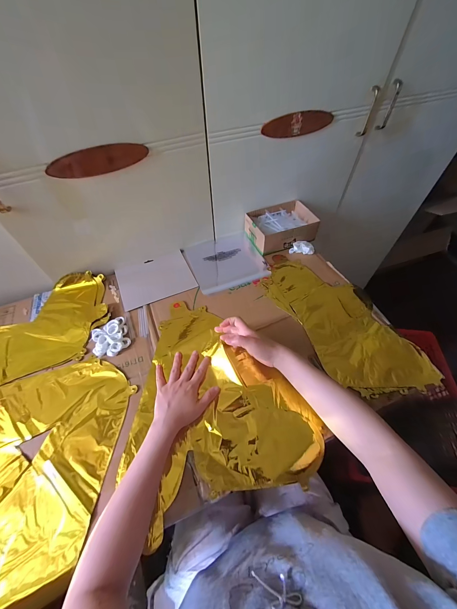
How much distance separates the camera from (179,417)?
42.8 cm

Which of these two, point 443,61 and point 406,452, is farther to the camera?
point 443,61

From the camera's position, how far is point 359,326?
1.847ft

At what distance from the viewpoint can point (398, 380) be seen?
1.614 feet

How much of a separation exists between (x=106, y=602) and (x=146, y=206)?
2.366ft

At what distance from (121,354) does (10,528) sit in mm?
298

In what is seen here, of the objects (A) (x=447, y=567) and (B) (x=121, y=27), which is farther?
(B) (x=121, y=27)

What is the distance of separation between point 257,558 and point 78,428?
35.6cm

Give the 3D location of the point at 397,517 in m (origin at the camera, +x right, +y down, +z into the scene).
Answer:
(0.207, 0.261, 0.295)

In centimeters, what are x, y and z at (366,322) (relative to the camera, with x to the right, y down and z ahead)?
(32.4, 4.3, 56.7)

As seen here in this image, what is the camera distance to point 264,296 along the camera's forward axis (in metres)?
0.61

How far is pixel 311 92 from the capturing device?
2.589ft

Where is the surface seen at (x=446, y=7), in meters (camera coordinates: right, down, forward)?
(0.764, -1.042, 0.846)

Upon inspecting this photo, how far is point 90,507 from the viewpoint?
1.235ft

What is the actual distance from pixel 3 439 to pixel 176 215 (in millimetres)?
621

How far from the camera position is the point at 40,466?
16.10 inches

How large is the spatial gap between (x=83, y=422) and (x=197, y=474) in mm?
232

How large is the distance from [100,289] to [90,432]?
13.99 inches

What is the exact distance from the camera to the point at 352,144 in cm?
71.0

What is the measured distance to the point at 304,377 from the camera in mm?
418

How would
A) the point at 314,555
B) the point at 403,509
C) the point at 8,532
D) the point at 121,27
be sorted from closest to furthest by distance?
the point at 314,555 → the point at 403,509 → the point at 8,532 → the point at 121,27

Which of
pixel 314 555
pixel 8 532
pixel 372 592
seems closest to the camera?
pixel 372 592
